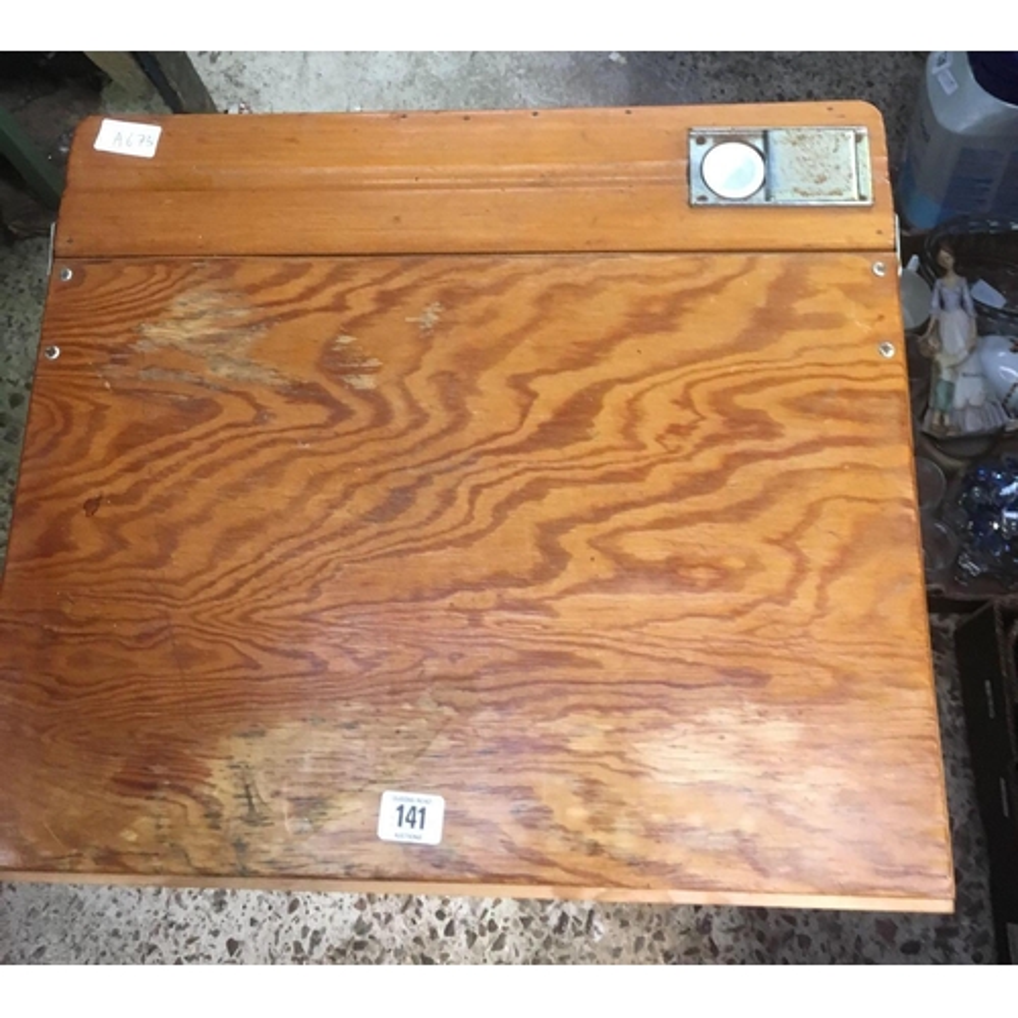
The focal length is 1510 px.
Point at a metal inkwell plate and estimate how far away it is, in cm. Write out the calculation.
Pixel: (780, 167)
Endpoints: (691, 165), (870, 170)
Span in the image = √((870 − 691)² + (170 − 165)²) = 179 px
Actual span ≈ 12.4 cm
Distance = focal length × actual span ÷ span in the image = 1510 × 12.4 ÷ 179 = 104.6 cm
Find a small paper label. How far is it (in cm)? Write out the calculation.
Pixel: (129, 139)
Endpoints: (96, 137), (157, 141)
Span in the image = √((157 − 96)² + (141 − 137)²) = 61 px
Actual span ≈ 4.4 cm
Distance = focal length × actual span ÷ span in the image = 1510 × 4.4 ÷ 61 = 108.9 cm
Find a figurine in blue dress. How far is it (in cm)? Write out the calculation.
Pixel: (957, 361)
Endpoints: (943, 245), (966, 434)
Span in the image = √((966 − 943)² + (434 − 245)²) = 190 px
Actual span ≈ 17.0 cm
Distance = focal length × actual span ÷ span in the image = 1510 × 17.0 ÷ 190 = 135.1 cm
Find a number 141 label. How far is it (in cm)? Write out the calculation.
Pixel: (412, 817)
Endpoints: (379, 815), (442, 819)
Span in the image = √((442 − 379)² + (819 − 815)²) = 63 px
Actual span ≈ 4.0 cm
Distance = focal length × actual span ÷ span in the image = 1510 × 4.0 ÷ 63 = 95.9 cm
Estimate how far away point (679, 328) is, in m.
1.025
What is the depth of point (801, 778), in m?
0.946
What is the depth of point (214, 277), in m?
1.063
